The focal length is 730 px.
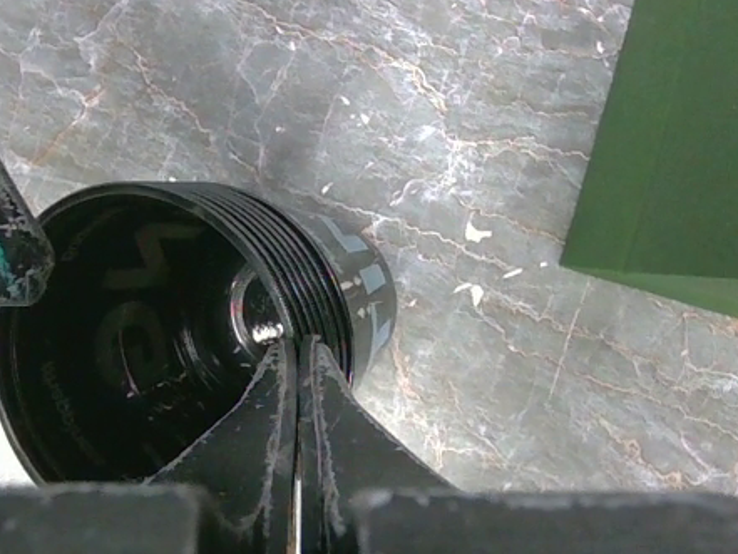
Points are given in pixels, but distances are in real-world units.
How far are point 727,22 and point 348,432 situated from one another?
19.6 cm

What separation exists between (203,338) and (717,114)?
0.17 meters

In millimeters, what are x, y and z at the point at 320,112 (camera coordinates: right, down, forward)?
(-20, -66, 291)

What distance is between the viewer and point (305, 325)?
0.16 m

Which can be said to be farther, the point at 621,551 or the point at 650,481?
the point at 650,481

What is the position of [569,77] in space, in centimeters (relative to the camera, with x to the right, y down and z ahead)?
(8.1, -8.1, 30.4)

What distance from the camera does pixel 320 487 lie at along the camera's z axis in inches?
3.05

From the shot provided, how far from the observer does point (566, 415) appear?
0.31 m

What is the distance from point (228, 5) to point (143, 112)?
0.06 meters

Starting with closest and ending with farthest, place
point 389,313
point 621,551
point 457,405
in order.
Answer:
point 621,551, point 389,313, point 457,405

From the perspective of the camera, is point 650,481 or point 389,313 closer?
point 389,313

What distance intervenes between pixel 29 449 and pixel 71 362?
28 millimetres

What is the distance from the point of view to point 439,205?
29.9 centimetres

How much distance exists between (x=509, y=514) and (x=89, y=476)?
17.7cm

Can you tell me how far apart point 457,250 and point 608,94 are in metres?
0.09

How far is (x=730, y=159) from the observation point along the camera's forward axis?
205 mm

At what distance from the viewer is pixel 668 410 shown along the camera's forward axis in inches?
12.39

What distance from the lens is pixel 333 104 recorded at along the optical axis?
11.48 inches

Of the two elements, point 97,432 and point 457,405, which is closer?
point 97,432

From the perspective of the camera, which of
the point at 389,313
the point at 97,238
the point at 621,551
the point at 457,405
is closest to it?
the point at 621,551

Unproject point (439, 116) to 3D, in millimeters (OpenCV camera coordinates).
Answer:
(28, -65, 297)

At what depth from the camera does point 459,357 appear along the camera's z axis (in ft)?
0.99

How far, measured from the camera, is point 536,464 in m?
0.31
